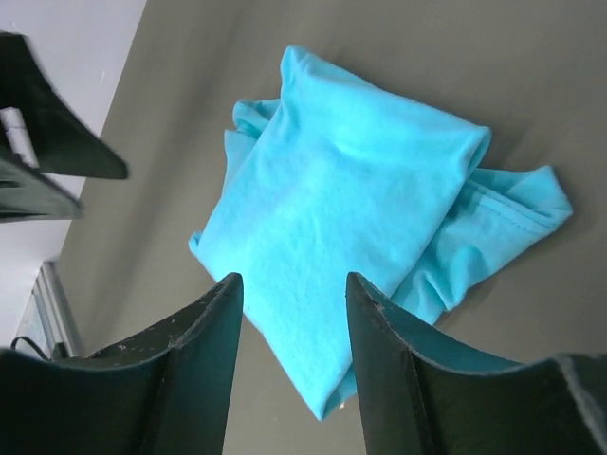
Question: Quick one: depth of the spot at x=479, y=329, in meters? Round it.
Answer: ~0.21 meters

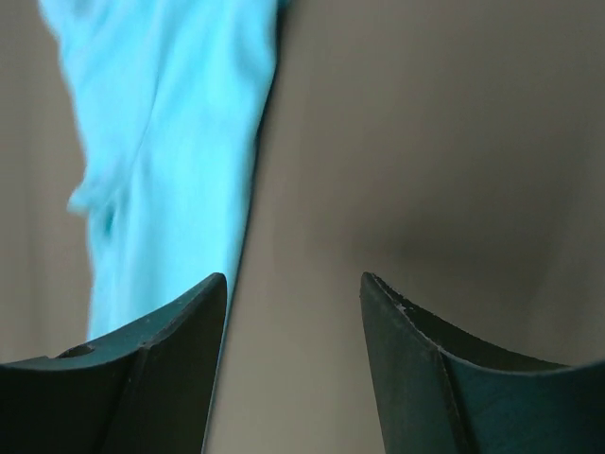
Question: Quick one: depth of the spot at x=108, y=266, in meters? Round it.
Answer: ~0.27 meters

